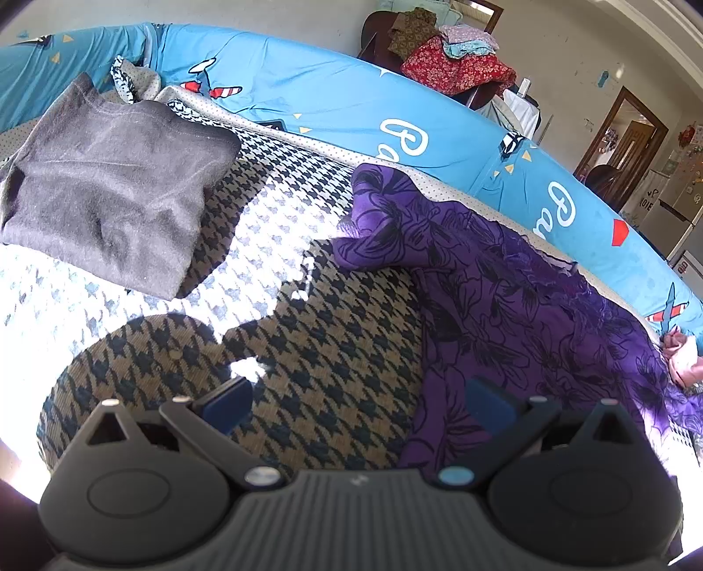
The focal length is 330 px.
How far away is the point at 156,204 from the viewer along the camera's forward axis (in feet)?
0.678

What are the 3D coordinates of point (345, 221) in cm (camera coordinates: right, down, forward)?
(-1.5, -9.2, 35.7)

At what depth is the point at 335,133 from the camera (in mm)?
479

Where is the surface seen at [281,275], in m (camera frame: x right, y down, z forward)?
(-0.066, -0.025, 0.276)

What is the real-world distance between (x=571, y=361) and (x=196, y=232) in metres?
0.425

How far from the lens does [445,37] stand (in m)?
1.003

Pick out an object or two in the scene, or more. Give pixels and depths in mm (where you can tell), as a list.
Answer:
- houndstooth blanket (333, 333): 253 mm
- doorway (623, 136)
- folded grey garment (105, 188): 188 mm
- purple floral garment (519, 302): 371 mm
- blue printed sheet (307, 92): 460 mm

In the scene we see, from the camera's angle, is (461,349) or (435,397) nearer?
(435,397)

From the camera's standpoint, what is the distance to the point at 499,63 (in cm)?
96.2

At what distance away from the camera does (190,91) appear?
445mm

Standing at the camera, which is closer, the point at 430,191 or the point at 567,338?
the point at 567,338

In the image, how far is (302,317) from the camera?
0.253m

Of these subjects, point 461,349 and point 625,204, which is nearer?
point 461,349

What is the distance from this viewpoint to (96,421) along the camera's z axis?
6.5 centimetres

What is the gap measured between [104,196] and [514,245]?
0.514 m

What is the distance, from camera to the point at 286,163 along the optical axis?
0.419 metres

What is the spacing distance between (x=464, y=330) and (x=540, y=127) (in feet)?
13.359

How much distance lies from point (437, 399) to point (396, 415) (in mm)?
32
